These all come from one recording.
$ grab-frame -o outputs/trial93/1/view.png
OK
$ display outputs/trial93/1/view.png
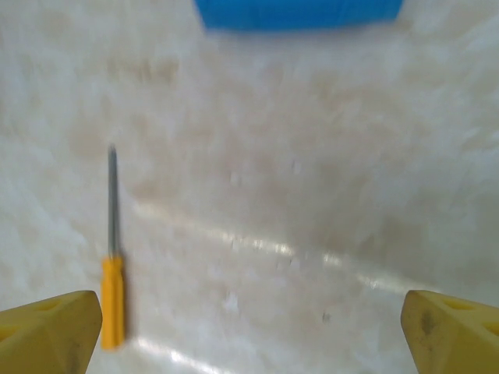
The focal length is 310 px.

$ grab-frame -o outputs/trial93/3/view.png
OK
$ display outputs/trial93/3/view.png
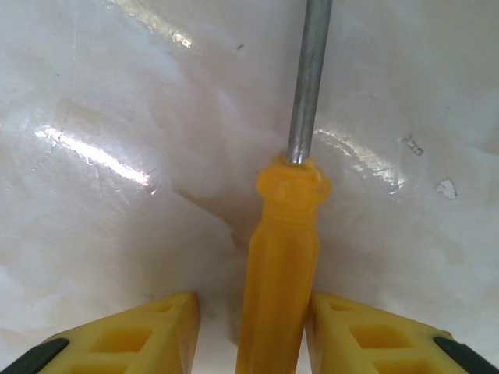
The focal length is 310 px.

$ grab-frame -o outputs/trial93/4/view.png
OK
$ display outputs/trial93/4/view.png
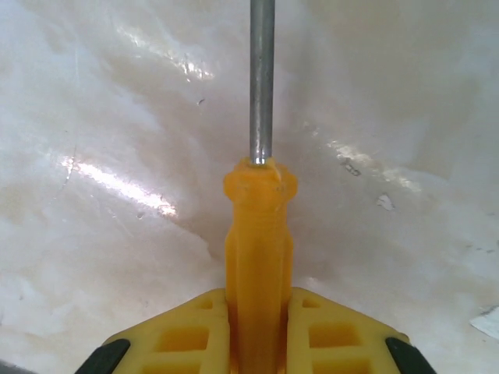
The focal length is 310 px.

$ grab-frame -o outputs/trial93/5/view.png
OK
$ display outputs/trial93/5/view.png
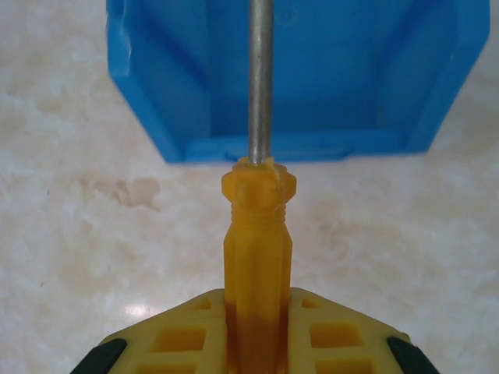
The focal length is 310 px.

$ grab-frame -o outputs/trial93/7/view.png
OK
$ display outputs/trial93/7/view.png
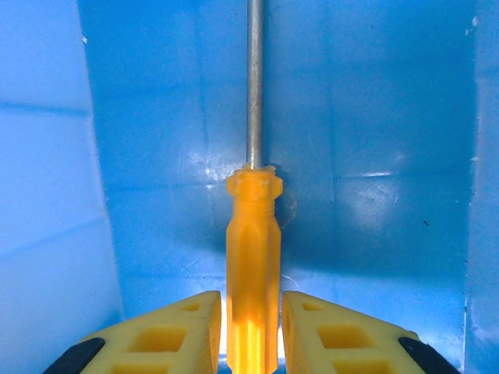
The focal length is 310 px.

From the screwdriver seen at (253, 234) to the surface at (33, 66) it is 8.0 cm.
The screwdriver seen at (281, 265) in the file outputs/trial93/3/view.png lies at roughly 7.2 cm from the camera.
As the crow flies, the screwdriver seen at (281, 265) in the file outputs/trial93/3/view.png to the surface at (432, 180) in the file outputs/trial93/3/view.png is 4.9 cm.
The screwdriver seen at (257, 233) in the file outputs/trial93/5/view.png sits 6.9 cm from the camera.
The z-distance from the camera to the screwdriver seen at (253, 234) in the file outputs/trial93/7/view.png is 8.7 cm.
